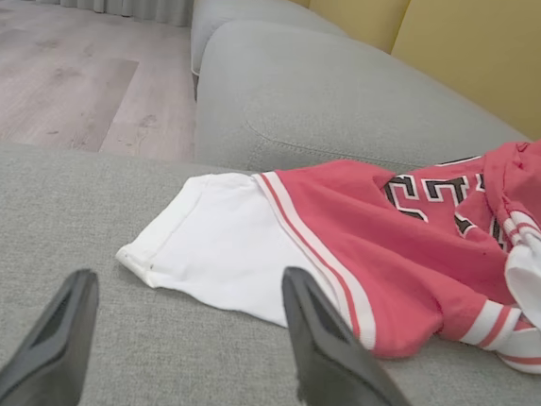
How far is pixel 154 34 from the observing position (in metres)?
2.913

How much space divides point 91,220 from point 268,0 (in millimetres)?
2244

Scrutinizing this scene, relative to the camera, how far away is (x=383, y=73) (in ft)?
3.438

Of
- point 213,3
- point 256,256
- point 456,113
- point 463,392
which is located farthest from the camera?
point 213,3

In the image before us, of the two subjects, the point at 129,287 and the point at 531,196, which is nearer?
the point at 129,287

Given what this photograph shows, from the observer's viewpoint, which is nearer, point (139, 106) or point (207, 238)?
point (207, 238)

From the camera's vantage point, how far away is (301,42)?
1.227 metres

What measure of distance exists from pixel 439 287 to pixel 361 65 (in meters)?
0.904

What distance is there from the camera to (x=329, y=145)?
2.177 ft

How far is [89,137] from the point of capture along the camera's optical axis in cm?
131.2

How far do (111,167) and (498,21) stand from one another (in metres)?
1.091

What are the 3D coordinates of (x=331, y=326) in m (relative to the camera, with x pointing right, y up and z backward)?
(0.012, -0.024, -0.089)

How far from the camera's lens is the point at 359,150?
67.1cm

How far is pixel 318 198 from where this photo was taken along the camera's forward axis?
0.319 metres

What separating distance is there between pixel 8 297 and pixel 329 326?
17.0 cm

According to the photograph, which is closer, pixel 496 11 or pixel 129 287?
pixel 129 287

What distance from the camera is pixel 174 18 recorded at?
136.73 inches

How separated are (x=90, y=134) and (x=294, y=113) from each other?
0.861 meters

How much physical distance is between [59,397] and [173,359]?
0.401 ft

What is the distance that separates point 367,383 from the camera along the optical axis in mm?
76

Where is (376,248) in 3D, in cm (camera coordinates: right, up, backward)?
(5.8, -2.6, -27.3)

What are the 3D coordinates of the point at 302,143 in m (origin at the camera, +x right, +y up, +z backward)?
(0.041, 0.080, -0.658)

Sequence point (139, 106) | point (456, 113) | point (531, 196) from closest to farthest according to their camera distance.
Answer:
point (531, 196) < point (456, 113) < point (139, 106)
